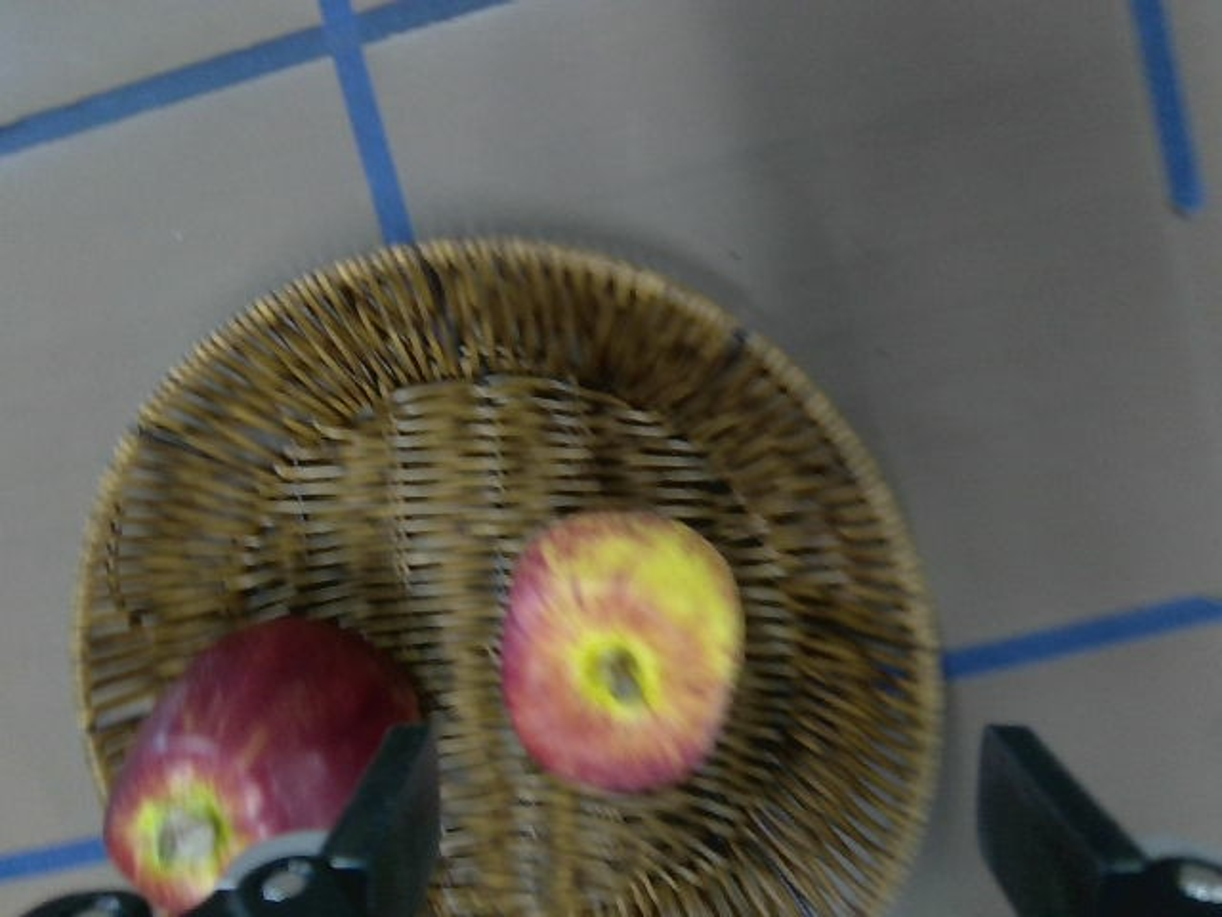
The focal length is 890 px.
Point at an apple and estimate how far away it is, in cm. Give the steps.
Pixel: (621, 640)
Endpoints: (623, 512), (623, 791)
Size in pixels = 791 - 512 = 279 px
Real size ~ 7.9 cm
Depth = focal length * real size / size in pixels = 890 * 7.9 / 279 = 25.2 cm
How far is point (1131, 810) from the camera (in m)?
0.310
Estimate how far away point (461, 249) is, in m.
0.261
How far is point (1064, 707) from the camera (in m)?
0.307
